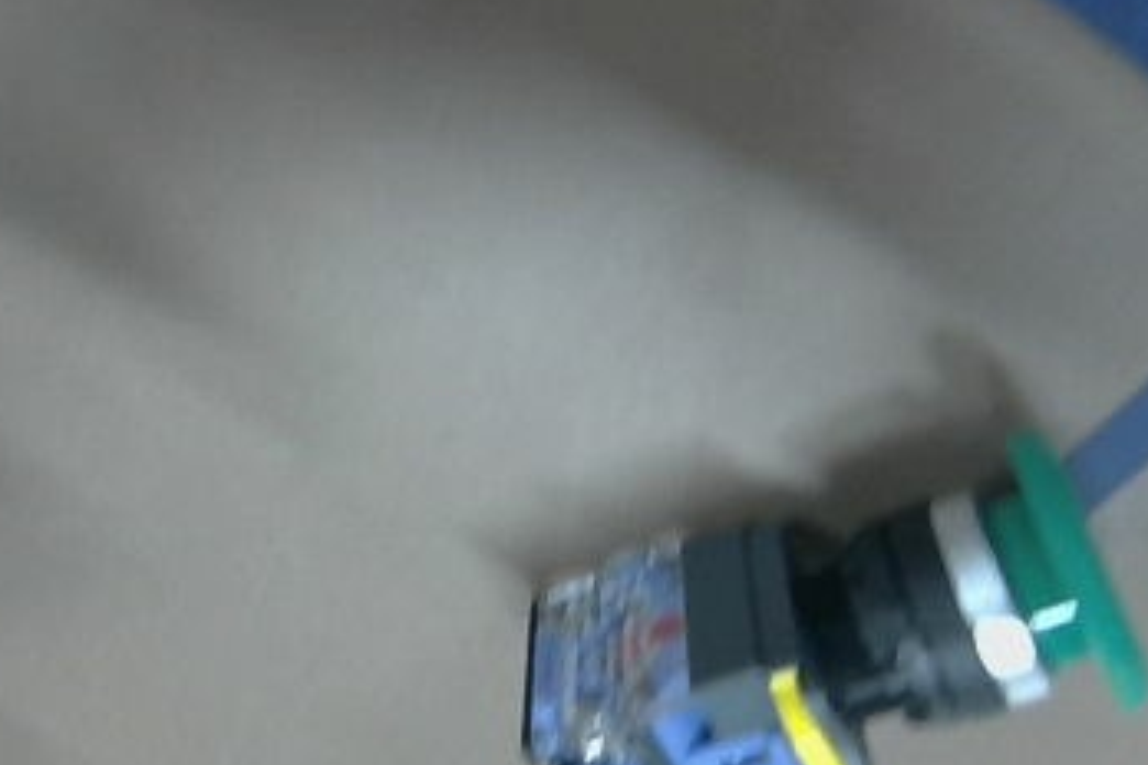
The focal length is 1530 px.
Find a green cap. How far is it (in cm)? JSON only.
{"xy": [1040, 535], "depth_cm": 19.2}
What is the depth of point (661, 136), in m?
0.193
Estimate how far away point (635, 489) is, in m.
0.222
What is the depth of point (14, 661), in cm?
24.5
